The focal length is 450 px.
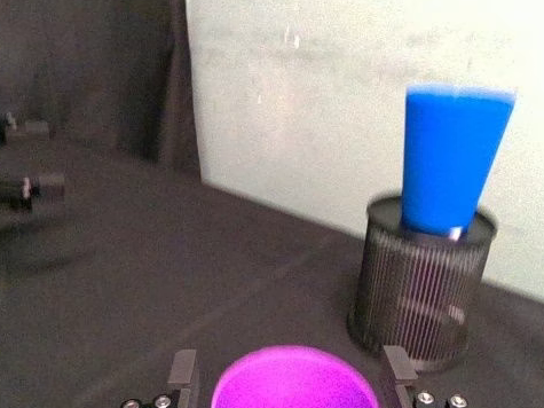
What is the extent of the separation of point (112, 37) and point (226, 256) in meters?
0.587

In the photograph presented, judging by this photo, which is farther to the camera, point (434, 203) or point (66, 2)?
point (66, 2)

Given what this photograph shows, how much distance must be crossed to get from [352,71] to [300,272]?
1.482 feet

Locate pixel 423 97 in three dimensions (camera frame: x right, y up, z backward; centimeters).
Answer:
(8.8, 6.1, -26.6)

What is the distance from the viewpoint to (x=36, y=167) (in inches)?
26.00

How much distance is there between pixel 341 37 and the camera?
2.468 ft

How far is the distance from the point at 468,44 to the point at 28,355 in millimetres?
636

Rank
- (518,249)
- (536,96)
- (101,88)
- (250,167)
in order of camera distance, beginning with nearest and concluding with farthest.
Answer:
1. (536,96)
2. (518,249)
3. (101,88)
4. (250,167)

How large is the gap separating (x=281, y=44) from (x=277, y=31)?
0.024m

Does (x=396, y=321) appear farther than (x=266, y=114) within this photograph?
No

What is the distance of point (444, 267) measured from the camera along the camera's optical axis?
0.277 metres

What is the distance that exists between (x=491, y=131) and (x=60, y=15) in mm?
742

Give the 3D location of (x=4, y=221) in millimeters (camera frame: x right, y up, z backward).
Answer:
(-296, -20, -485)

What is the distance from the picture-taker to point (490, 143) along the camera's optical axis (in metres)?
0.265

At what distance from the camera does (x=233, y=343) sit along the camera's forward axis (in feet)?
1.052

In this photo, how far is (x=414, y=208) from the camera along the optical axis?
29.3 cm

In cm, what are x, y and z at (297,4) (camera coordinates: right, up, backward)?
(4.3, 34.8, -79.3)

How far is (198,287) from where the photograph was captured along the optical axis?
15.20 inches

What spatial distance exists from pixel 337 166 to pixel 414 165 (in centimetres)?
54.4

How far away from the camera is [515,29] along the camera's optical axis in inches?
23.18

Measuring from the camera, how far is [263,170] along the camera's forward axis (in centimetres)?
94.9

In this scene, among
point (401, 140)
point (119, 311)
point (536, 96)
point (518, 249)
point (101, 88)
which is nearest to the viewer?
point (119, 311)

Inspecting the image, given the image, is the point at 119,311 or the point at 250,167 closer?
the point at 119,311
